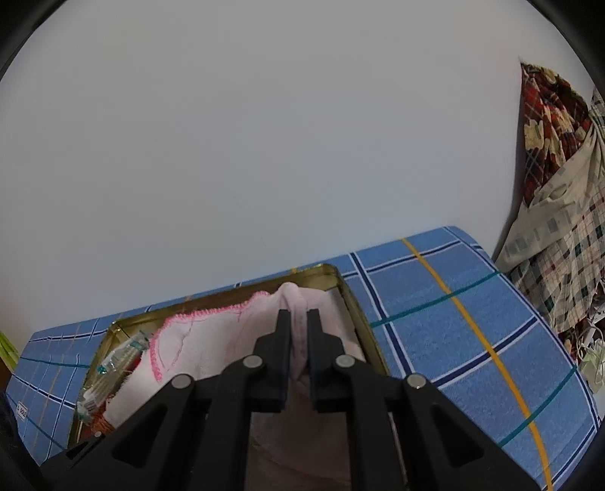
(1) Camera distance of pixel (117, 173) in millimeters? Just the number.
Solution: 208
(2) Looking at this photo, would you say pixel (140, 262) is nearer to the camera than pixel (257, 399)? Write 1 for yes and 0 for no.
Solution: 0
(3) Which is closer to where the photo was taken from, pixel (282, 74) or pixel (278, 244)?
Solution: pixel (282, 74)
